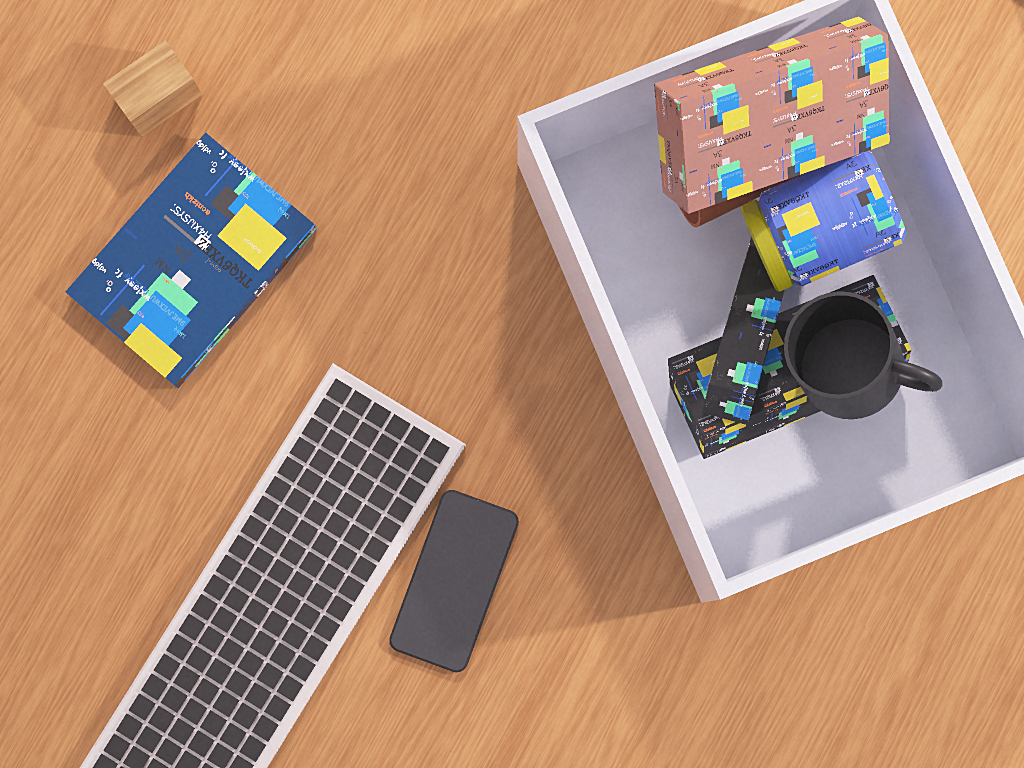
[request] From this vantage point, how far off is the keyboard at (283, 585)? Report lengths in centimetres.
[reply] 177 cm
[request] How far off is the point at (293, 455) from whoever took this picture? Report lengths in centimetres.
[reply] 178 cm
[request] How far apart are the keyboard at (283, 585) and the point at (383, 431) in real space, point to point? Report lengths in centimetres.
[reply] 15 cm
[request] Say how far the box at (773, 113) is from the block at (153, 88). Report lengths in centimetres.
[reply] 52 cm
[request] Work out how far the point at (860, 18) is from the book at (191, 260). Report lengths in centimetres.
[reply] 58 cm
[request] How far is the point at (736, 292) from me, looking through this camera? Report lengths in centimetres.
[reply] 172 cm
